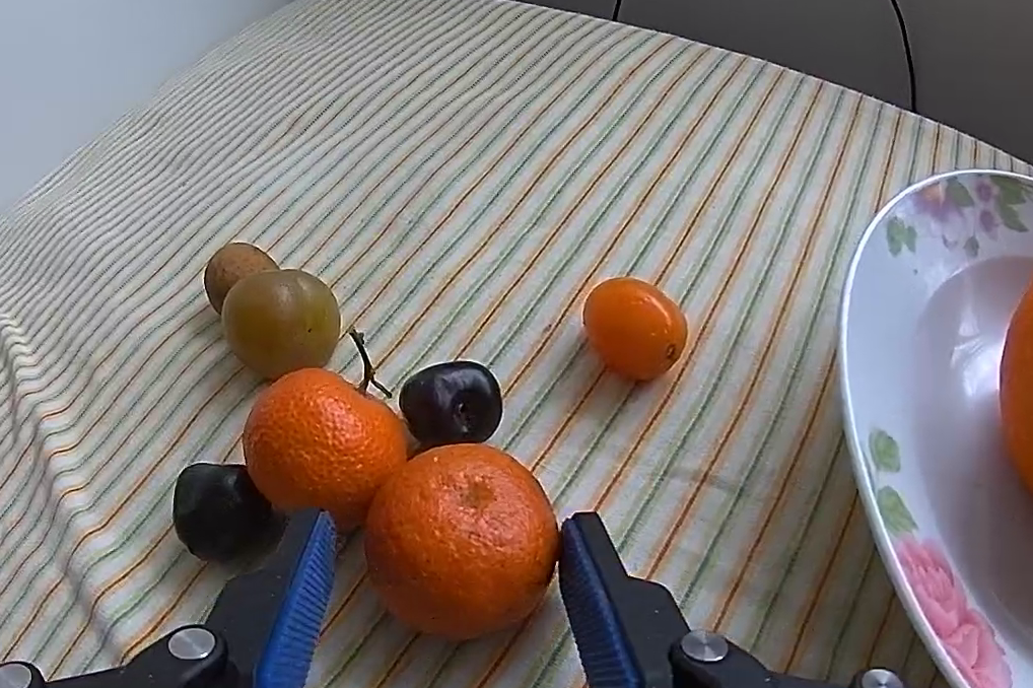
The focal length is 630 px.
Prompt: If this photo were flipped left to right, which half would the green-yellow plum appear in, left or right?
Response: Right.

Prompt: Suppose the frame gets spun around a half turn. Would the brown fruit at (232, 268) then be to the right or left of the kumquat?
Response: Right.

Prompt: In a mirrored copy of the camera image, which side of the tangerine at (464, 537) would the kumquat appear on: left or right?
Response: Left.

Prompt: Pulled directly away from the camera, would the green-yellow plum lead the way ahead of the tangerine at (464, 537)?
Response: Yes.

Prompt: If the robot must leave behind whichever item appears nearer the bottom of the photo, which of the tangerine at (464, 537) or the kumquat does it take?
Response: The kumquat.

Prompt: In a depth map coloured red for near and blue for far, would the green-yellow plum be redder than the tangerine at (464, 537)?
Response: No.

